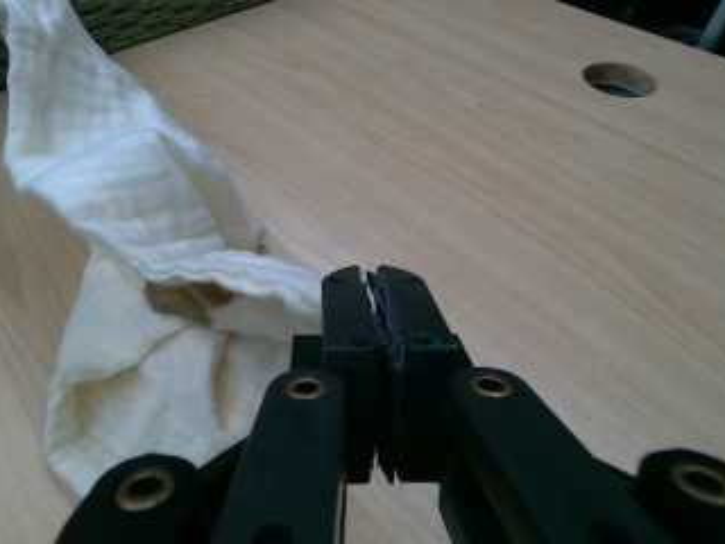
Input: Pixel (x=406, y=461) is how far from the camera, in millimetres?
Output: 77 millimetres.
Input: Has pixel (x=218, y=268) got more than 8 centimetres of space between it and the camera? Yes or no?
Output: Yes.
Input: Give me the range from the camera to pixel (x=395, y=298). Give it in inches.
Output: 3.6 inches.
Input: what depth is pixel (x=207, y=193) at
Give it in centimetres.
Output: 18.5 centimetres.
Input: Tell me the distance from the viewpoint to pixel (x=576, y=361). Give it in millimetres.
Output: 213 millimetres.
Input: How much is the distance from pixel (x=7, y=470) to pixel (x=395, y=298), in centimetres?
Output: 17.1 centimetres.
